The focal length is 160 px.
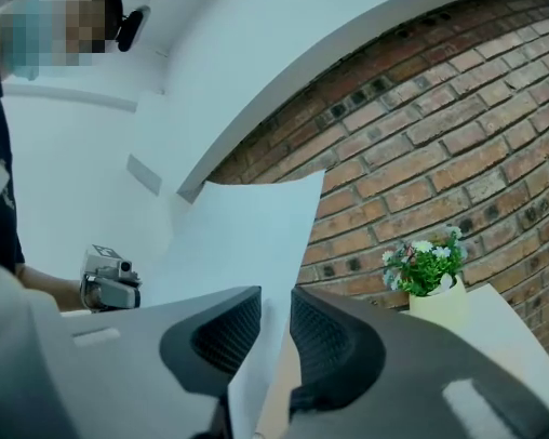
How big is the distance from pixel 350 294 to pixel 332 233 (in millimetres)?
185

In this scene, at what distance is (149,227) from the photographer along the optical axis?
70.3 cm

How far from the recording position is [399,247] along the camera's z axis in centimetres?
34.0

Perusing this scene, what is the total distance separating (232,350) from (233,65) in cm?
70.5

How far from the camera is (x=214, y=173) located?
0.778 m

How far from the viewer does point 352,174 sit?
397 millimetres

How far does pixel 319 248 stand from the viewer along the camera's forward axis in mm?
473

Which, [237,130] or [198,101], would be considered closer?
[237,130]

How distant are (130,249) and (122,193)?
296 millimetres

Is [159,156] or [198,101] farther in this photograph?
[159,156]

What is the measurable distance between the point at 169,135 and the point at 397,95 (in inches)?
40.92

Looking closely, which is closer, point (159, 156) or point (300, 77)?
point (300, 77)

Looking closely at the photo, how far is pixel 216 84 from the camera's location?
47.9 centimetres

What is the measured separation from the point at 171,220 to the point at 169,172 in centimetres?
26.3

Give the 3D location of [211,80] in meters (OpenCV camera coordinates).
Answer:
(-0.256, -0.553, 0.499)

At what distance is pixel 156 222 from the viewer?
0.734 metres

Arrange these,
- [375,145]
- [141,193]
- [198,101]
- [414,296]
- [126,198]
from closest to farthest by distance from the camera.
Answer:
[414,296]
[375,145]
[198,101]
[126,198]
[141,193]

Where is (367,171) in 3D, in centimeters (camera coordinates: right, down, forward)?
(24.0, -12.0, 37.3)

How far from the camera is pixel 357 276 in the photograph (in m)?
0.408

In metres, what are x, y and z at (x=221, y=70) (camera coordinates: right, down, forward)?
(-0.205, -0.559, 0.461)

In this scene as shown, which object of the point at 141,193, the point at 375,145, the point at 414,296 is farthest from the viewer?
the point at 141,193

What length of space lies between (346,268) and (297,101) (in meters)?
0.549

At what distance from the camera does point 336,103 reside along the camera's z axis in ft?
1.292
